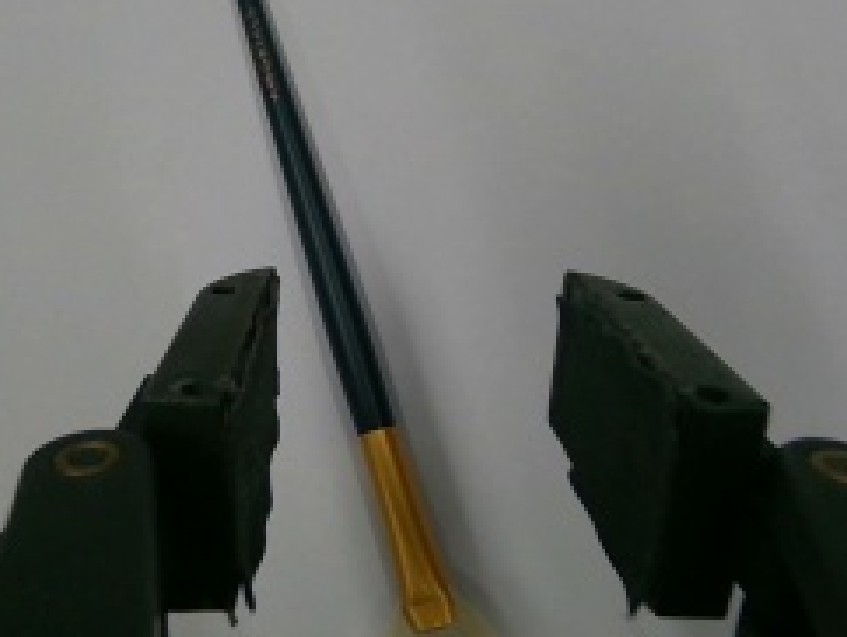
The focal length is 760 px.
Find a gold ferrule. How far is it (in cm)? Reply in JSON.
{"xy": [428, 603], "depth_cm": 13.6}
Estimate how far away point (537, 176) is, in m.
0.164
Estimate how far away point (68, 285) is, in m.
0.159
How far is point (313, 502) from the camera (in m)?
0.147
